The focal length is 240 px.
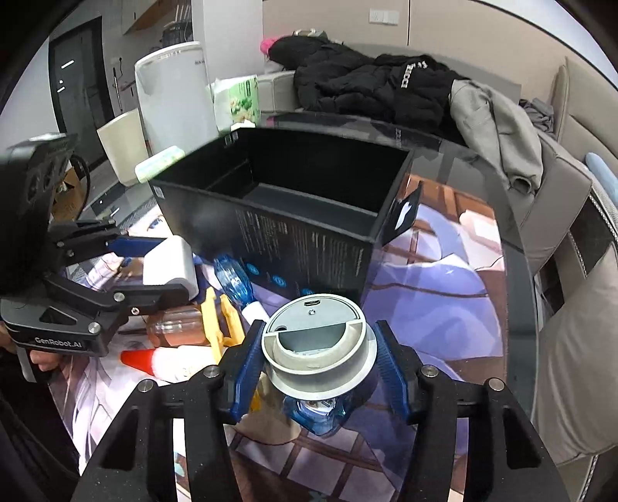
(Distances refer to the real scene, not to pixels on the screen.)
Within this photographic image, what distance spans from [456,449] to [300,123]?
22.40 inches

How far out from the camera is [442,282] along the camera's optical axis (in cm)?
16.9

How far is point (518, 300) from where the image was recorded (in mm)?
158

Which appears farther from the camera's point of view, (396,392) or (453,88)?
(453,88)

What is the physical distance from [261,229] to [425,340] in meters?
0.12

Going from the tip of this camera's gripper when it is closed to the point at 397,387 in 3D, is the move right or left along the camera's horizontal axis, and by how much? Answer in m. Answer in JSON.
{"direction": "right", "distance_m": 0.027}

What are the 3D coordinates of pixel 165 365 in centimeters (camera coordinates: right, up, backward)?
(-9.1, -5.8, -10.9)

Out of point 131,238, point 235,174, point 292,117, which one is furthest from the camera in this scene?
point 292,117

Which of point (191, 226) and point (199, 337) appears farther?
point (191, 226)

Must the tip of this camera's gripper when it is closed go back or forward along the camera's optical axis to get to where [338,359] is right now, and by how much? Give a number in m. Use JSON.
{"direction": "back", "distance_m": 0.041}

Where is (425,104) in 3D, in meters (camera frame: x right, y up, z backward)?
(0.320, 0.498, -0.542)

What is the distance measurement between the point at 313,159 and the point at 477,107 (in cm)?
71.1

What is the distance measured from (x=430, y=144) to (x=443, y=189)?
7.82 inches

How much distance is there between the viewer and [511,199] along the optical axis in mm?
553

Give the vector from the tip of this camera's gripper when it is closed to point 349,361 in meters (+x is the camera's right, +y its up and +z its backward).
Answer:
(0.010, 0.000, 0.042)

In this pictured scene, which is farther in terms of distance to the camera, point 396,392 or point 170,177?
point 170,177

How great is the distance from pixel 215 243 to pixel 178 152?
246 mm

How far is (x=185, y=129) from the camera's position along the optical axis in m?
0.32

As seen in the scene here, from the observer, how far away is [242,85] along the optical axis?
354 mm

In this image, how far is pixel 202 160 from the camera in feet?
0.60

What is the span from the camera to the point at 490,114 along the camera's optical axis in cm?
49.5

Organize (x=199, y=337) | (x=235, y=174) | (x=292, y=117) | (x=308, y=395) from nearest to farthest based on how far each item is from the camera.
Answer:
(x=308, y=395) < (x=199, y=337) < (x=235, y=174) < (x=292, y=117)

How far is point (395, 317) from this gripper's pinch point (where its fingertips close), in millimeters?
54

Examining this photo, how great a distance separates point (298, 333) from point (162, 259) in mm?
112

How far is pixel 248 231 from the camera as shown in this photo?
12.5 cm

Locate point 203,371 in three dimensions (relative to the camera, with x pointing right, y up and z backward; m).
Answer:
(-0.043, -0.038, -0.073)

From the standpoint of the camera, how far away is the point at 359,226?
20.6cm
